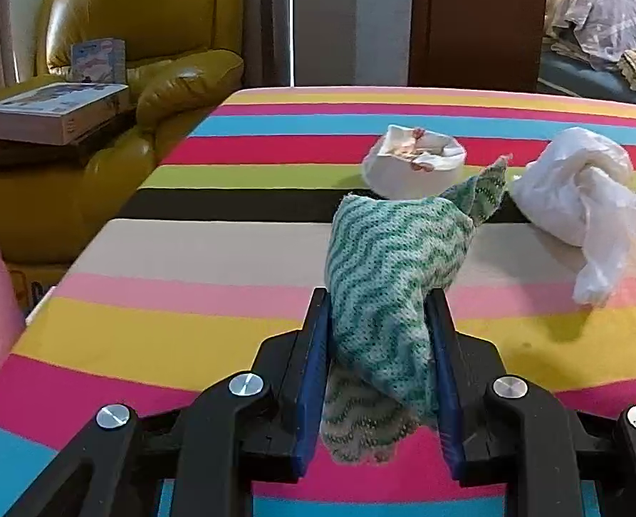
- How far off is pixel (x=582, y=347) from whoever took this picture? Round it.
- approximately 17 cm
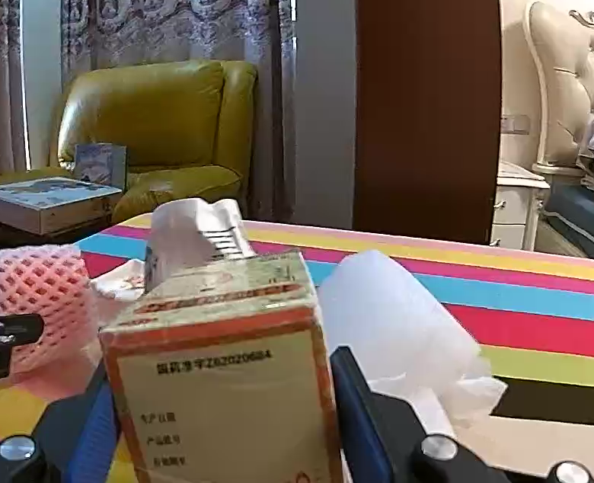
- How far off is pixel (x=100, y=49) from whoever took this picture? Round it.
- approximately 188 cm
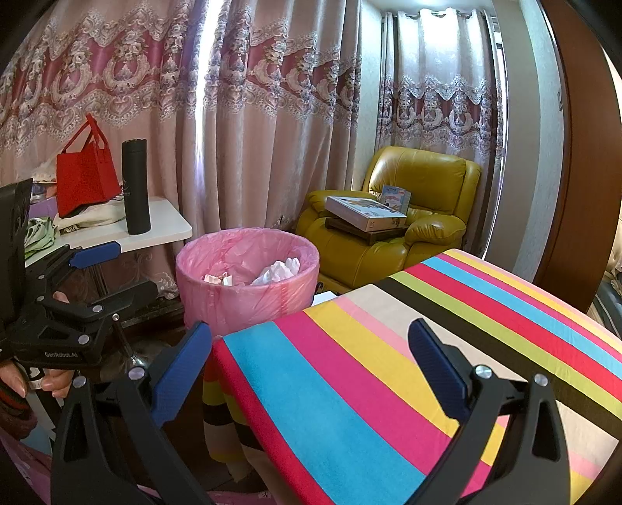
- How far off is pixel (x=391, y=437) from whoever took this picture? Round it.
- approximately 15 cm
